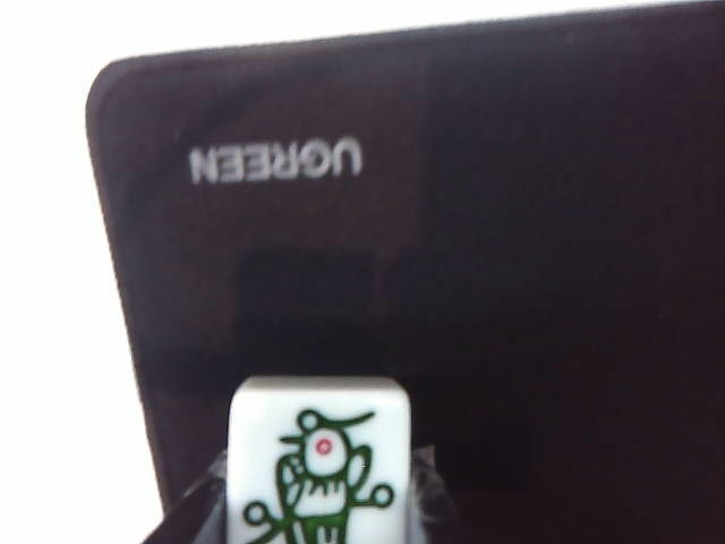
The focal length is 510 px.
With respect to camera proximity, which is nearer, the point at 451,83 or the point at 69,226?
the point at 451,83

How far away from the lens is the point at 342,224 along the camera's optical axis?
0.108 m

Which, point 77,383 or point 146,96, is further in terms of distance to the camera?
point 77,383

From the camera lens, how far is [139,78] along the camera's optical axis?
0.106m

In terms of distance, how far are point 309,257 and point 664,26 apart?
79 millimetres

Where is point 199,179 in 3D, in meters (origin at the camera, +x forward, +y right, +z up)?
(0.110, -0.037, 0.020)

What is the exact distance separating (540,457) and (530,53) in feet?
0.277

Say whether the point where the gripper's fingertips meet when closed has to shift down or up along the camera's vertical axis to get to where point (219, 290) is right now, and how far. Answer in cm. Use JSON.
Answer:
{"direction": "up", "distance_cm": 3.4}

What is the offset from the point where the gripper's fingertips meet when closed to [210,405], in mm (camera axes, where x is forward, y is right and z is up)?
(29, -30, 6)

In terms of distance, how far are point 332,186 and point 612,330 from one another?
0.212 feet

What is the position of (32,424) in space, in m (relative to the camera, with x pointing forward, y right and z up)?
(0.137, -0.090, -0.040)

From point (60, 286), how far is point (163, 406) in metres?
0.038

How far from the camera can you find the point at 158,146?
10.9cm

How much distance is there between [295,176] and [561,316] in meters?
0.062

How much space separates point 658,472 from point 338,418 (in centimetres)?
7.5

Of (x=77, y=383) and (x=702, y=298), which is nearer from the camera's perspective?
(x=702, y=298)

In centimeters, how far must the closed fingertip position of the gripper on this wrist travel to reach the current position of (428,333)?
3.7

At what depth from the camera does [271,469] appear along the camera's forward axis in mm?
87

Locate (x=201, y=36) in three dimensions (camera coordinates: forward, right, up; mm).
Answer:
(103, -34, 47)

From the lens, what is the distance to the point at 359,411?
8.9 cm

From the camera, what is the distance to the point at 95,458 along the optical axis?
13.6 centimetres

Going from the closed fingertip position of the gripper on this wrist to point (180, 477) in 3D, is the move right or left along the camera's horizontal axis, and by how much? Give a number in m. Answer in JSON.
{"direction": "left", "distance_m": 0.039}

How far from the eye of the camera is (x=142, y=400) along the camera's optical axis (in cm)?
12.7

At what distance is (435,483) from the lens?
87mm

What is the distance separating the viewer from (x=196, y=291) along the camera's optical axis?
117mm
